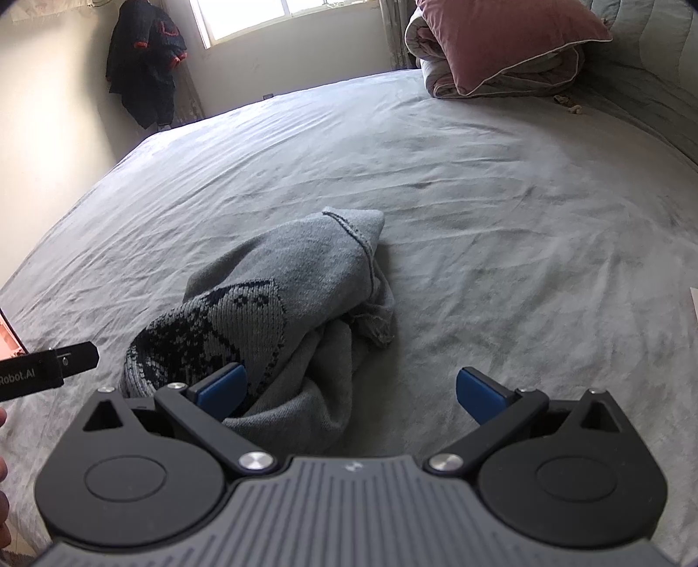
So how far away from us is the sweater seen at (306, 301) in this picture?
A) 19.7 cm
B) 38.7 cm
A)

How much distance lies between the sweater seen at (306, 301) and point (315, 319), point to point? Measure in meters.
0.013 m

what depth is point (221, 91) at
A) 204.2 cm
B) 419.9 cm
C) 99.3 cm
A)

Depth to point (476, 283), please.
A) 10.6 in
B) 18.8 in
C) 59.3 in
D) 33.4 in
A)

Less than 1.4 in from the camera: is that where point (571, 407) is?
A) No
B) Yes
A)

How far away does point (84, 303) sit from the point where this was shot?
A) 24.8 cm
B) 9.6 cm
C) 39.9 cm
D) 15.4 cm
C)

